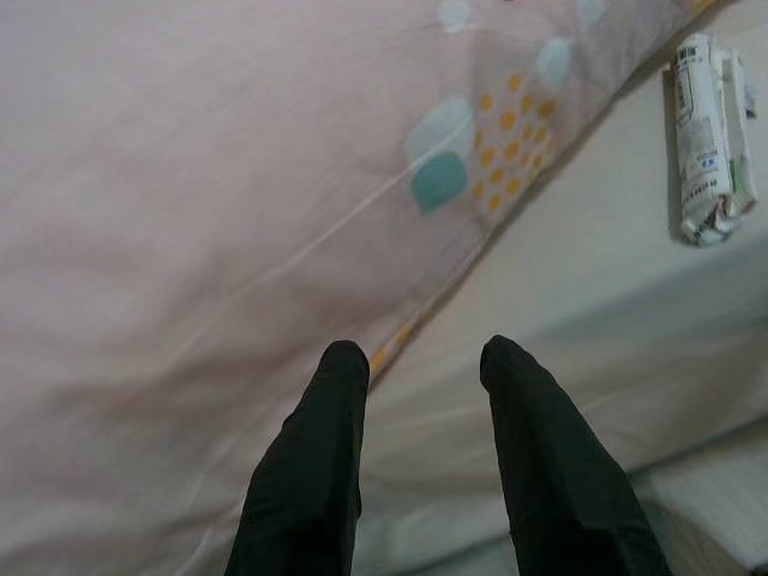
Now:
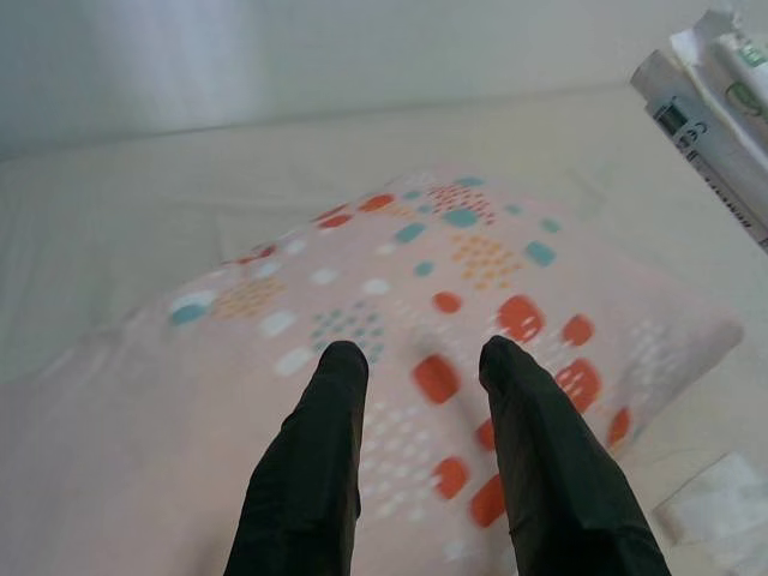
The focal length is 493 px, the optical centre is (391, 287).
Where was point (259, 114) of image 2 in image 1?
out of view
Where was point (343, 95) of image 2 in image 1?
out of view
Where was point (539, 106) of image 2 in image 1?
out of view
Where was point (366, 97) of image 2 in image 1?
out of view
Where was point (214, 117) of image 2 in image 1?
out of view
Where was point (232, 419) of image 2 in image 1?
out of view
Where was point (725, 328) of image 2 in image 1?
out of view
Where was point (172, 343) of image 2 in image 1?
out of view
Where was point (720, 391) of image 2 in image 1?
out of view
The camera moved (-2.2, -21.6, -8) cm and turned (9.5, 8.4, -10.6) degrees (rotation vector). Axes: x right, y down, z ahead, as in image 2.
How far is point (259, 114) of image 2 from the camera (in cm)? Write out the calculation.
Match in image 1: out of view, so can't triangulate
Estimated depth ≈ 86.4 cm
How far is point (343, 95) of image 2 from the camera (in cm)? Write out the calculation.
Match in image 1: out of view, so can't triangulate
Estimated depth ≈ 87.8 cm
